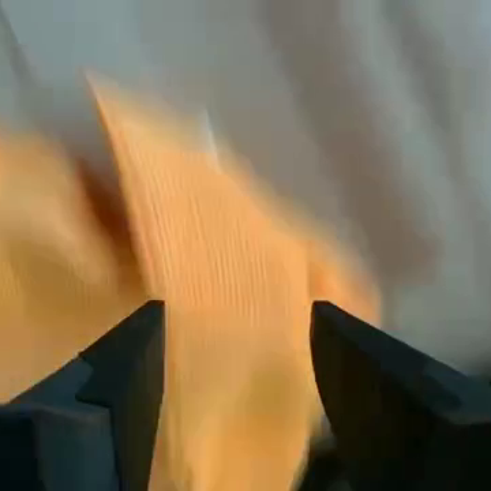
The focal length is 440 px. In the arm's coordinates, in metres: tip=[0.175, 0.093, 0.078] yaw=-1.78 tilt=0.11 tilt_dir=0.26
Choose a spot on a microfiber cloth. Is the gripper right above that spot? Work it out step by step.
Microfiber cloth: at (206, 274)
Where the gripper would land: (243, 267)
Offset right in the image ≈ -0.012 m
Offset up in the image ≈ -0.002 m
Image right, in the arm's axes = (cos(yaw), sin(yaw)) = (cos(-1.78), sin(-1.78)) = (-0.208, -0.978)
Image up, in the arm's axes = (-sin(yaw), cos(yaw)) = (0.978, -0.208)
Move = offset right · image right + offset up · image up = -0.012 · (-0.208, -0.978) + (-0.002) · (0.978, -0.208) = (0.001, 0.012) m
Goal = tip + move = (0.175, 0.093) + (0.001, 0.012) = (0.176, 0.105) m
Distance to move = √(0.001² + 0.012²) = 0.012 m
Lined up (within 0.02 m)? 0.012 < 0.02, so yes
